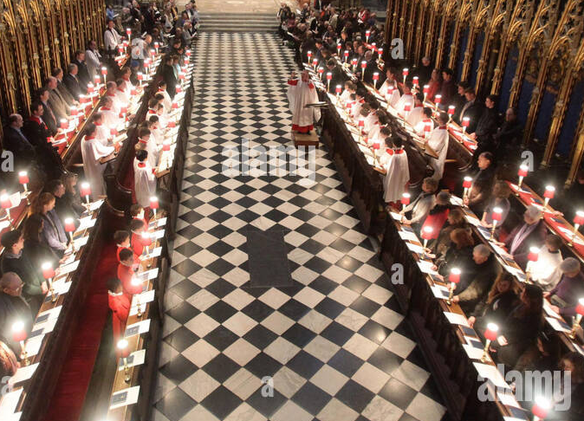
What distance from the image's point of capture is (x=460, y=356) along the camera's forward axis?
6.38 meters

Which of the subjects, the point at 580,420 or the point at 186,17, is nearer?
the point at 580,420

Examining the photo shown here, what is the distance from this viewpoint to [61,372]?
5962mm

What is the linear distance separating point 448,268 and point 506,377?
1.73 metres

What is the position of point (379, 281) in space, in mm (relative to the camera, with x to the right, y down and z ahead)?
(1486, 1221, 8906)

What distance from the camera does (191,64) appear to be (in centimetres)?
2018

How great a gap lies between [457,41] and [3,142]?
39.0ft

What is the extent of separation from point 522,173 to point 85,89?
1128cm

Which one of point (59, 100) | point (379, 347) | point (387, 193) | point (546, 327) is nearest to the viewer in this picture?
point (546, 327)

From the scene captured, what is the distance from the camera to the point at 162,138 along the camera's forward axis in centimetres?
1079

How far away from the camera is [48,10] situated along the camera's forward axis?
12811 mm

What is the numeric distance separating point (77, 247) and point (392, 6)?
53.8 ft

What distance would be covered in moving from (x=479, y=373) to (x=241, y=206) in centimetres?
627

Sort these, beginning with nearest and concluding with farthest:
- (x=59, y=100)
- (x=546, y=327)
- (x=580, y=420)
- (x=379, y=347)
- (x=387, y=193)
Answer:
(x=580, y=420)
(x=546, y=327)
(x=379, y=347)
(x=387, y=193)
(x=59, y=100)

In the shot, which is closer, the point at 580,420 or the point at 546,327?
the point at 580,420

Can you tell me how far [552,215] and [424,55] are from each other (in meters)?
9.64

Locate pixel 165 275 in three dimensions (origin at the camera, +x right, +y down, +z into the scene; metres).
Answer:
(-2.12, 1.09, 8.49)

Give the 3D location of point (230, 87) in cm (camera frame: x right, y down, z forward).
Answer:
(-224, -442, 1835)

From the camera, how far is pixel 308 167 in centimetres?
1288

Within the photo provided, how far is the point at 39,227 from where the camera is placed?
6.61 metres

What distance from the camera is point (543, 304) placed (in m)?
6.51

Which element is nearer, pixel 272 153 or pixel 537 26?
pixel 537 26

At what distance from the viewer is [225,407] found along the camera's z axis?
6.48 m
